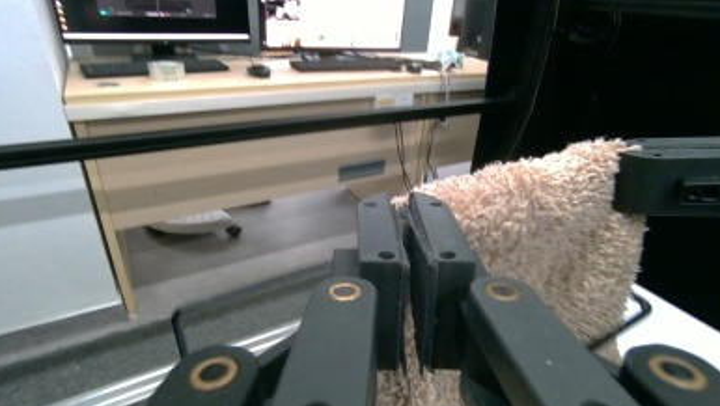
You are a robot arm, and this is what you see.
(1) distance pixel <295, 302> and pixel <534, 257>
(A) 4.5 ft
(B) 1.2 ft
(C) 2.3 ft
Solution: A
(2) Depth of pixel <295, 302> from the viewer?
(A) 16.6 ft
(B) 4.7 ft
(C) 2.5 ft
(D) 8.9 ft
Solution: B
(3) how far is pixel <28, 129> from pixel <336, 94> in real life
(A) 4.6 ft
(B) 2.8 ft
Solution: B
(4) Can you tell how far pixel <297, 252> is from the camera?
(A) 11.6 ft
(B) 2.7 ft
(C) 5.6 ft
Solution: C
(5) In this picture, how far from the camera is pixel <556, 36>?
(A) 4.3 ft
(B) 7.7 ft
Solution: A
